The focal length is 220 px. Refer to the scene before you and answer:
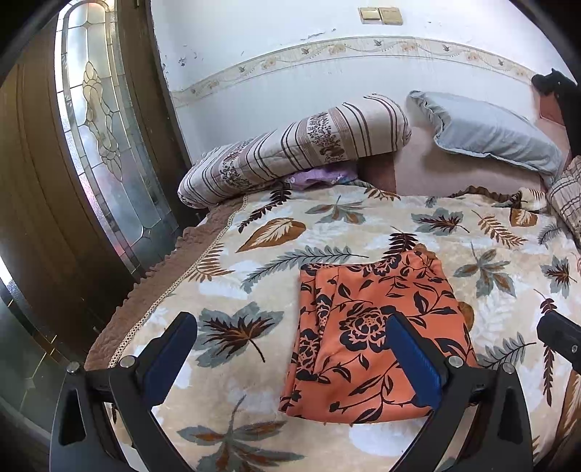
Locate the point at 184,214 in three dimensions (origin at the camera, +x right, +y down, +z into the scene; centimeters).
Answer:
(-53.5, -18.0, 103.4)

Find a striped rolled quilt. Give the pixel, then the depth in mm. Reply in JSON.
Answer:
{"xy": [297, 149], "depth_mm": 525}

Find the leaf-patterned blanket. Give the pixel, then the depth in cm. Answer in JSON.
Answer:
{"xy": [254, 261], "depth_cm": 47.6}

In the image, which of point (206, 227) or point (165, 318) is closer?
point (165, 318)

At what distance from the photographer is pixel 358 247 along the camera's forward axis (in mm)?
453

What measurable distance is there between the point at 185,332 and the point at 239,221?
0.554 m

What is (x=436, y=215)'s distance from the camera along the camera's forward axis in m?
0.490

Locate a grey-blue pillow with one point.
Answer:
(486,131)

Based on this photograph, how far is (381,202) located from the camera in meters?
0.572

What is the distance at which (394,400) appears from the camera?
16.1 cm

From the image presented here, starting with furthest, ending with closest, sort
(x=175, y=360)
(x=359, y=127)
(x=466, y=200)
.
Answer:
1. (x=466, y=200)
2. (x=359, y=127)
3. (x=175, y=360)

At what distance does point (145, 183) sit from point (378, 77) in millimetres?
1075

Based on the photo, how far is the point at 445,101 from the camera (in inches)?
18.66

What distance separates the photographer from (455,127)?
40.7cm

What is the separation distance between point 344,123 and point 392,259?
340 mm

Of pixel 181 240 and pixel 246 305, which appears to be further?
pixel 181 240

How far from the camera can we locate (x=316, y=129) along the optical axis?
19.24 inches

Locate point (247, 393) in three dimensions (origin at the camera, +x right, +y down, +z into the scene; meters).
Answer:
(-0.055, 0.187, 0.243)

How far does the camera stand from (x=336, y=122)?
466 mm

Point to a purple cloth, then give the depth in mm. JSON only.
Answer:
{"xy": [319, 178], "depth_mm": 597}

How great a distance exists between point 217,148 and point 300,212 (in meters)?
0.474
